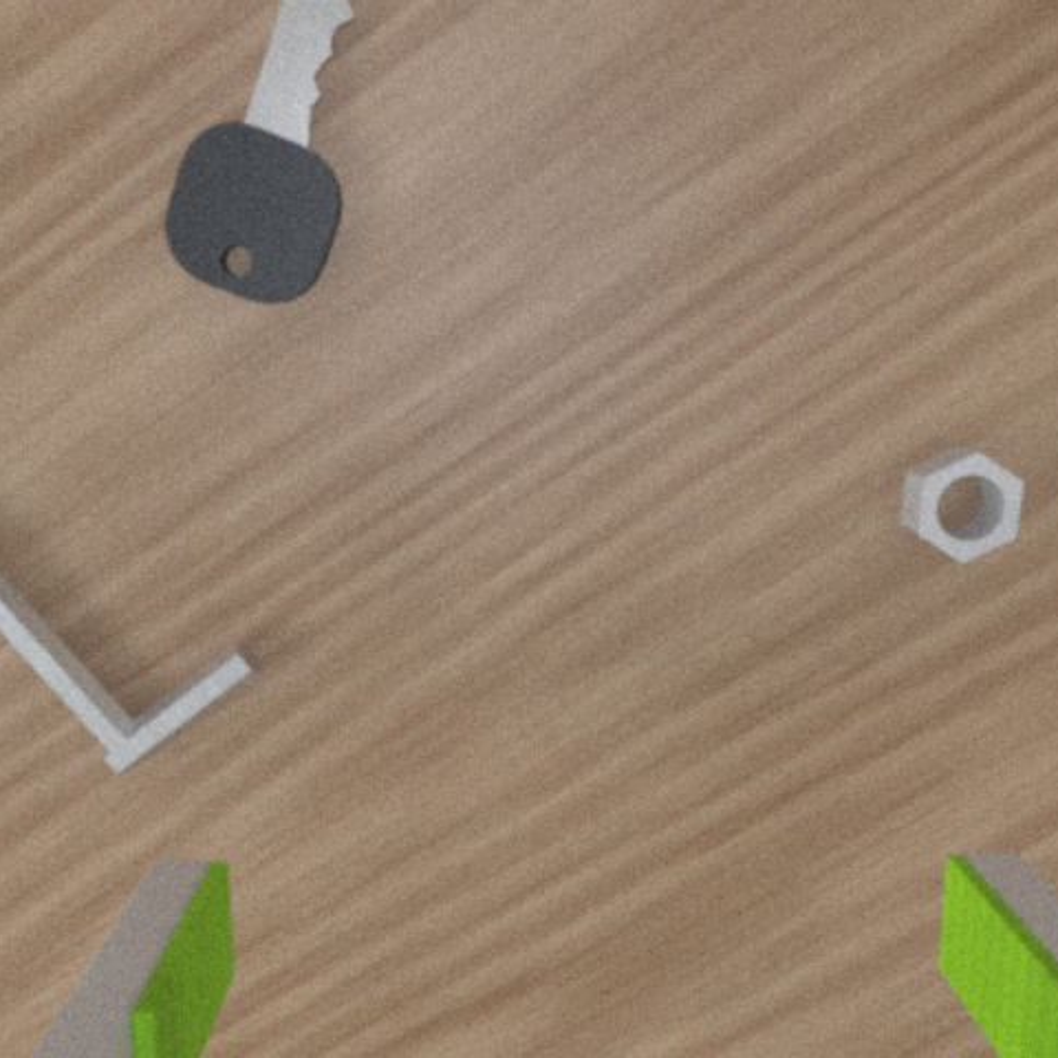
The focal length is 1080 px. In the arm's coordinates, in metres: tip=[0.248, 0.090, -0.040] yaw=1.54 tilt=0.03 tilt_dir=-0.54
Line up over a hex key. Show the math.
Hex key: pixel (16, 613)
Where the gripper would land: (570, 782)
Gap right in the picture ≈ -0.077 m
Gap up in the picture ≈ 0.028 m
Picture right, in the arm's axes = (cos(yaw), sin(yaw)) = (cos(1.54), sin(1.54)) = (0.031, 1.000)
Picture up, in the arm's axes = (-sin(yaw), cos(yaw)) = (-1.000, 0.031)
Move = gap right × picture right + gap up × picture up = -0.077 × (0.031, 1.000) + 0.028 × (-1.000, 0.031) = (-0.030, -0.076) m
Target = tip + move = (0.248, 0.090) + (-0.030, -0.076) = (0.218, 0.014) m
Distance to move = √((-0.030)² + (-0.076)²) = 0.082 m
Lined up to begin with (within 0.02 m)? 0.082 ≥ 0.02, so no
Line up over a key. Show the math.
Key: pixel (265, 173)
Where the gripper would land: (570, 782)
Gap right in the picture ≈ -0.040 m
Gap up in the picture ≈ 0.085 m
Picture right, in the arm's axes = (cos(yaw), sin(yaw)) = (cos(1.54), sin(1.54)) = (0.031, 1.000)
Picture up, in the arm's axes = (-sin(yaw), cos(yaw)) = (-1.000, 0.031)
Move = gap right × picture right + gap up × picture up = -0.040 × (0.031, 1.000) + 0.085 × (-1.000, 0.031) = (-0.086, -0.037) m
Target = tip + move = (0.248, 0.090) + (-0.086, -0.037) = (0.162, 0.053) m
Distance to move = √((-0.086)² + (-0.037)²) = 0.094 m
Lined up to begin with (within 0.02 m)? 0.094 ≥ 0.02, so no
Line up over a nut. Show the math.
Nut: pixel (990, 512)
Where the gripper would land: (570, 782)
Gap right in the picture ≈ 0.056 m
Gap up in the picture ≈ 0.041 m
Picture right, in the arm's axes = (cos(yaw), sin(yaw)) = (cos(1.54), sin(1.54)) = (0.031, 1.000)
Picture up, in the arm's axes = (-sin(yaw), cos(yaw)) = (-1.000, 0.031)
Move = gap right × picture right + gap up × picture up = 0.056 × (0.031, 1.000) + 0.041 × (-1.000, 0.031) = (-0.039, 0.057) m
Target = tip + move = (0.248, 0.090) + (-0.039, 0.057) = (0.209, 0.147) m
Distance to move = √((-0.039)² + 0.057²) = 0.069 m
Lined up to begin with (within 0.02 m)? 0.069 ≥ 0.02, so no
